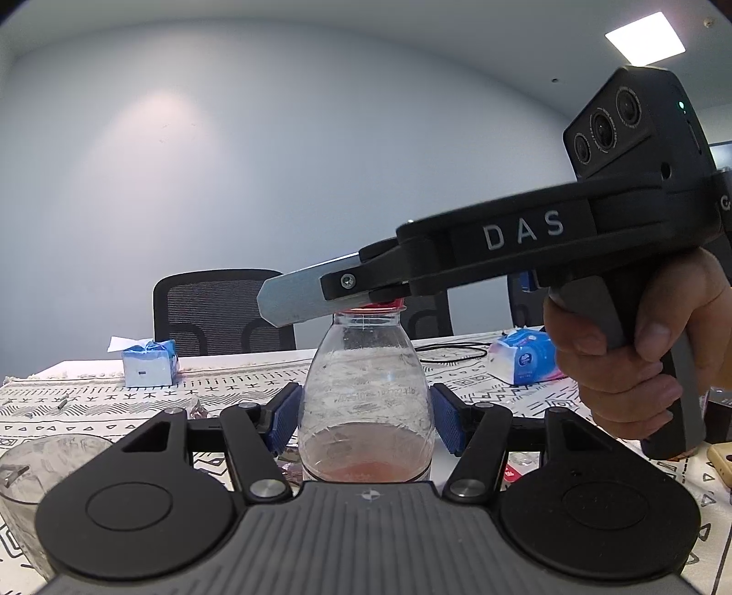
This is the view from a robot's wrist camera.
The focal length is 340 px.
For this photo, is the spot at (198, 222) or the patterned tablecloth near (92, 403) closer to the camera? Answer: the patterned tablecloth near (92, 403)
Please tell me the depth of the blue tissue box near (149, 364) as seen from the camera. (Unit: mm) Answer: around 545 mm
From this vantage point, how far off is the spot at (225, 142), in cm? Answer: around 164.2 cm
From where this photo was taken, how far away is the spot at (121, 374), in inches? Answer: around 24.2 in
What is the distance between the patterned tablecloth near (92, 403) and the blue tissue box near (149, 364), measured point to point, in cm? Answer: around 14.9 cm
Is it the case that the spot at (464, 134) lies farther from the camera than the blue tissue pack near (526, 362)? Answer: yep
